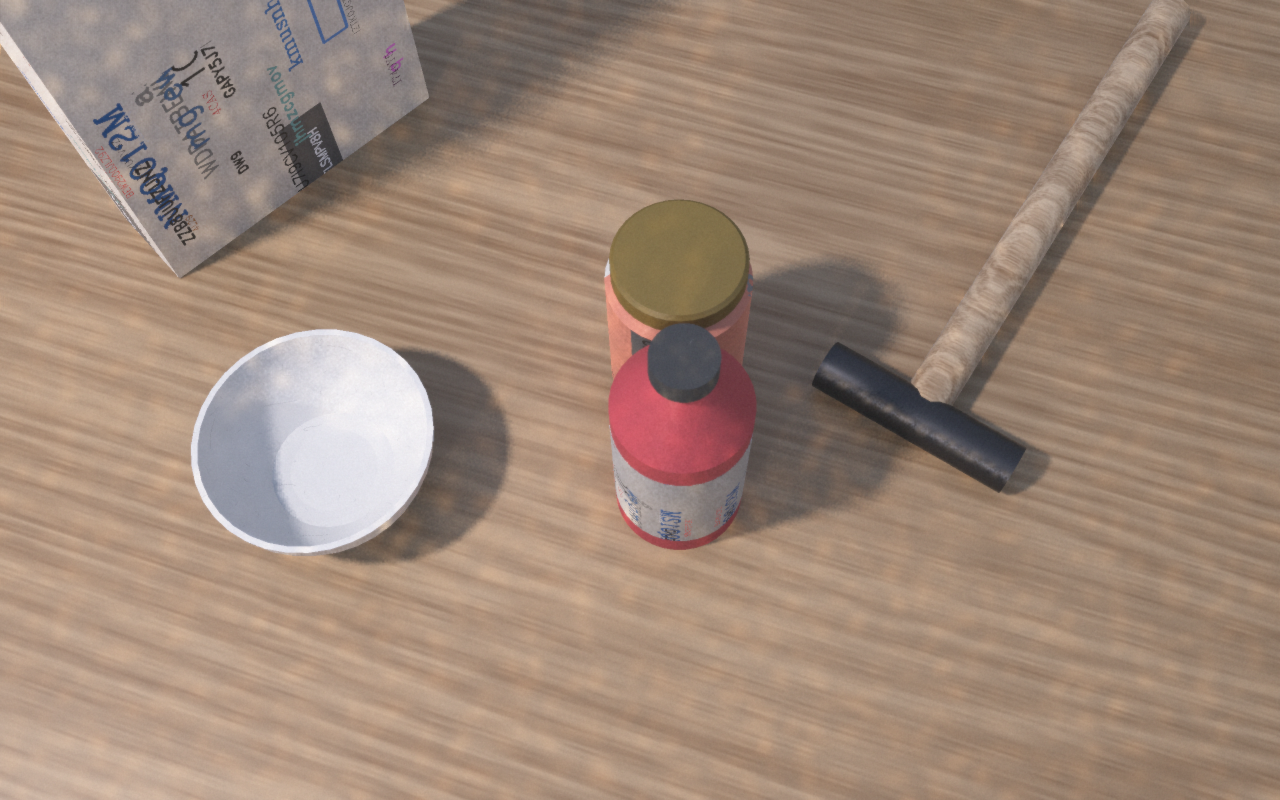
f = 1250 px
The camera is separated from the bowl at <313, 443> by 659 millimeters.
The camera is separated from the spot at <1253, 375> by 672 millimeters.
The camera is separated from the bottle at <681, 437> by 527 millimeters.
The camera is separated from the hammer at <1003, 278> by 670 millimeters.
